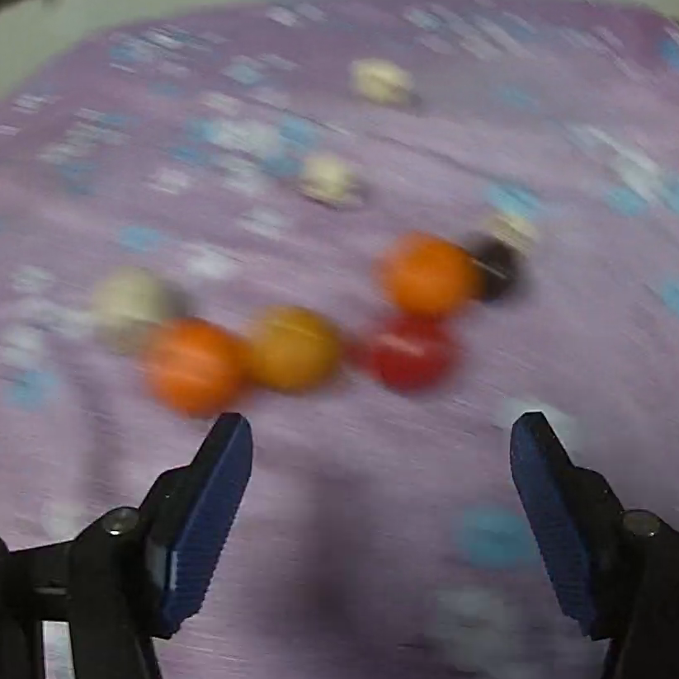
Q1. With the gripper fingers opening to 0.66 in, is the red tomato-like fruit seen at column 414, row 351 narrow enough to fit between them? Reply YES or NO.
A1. NO

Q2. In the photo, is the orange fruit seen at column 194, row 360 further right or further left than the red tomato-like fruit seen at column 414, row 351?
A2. Left

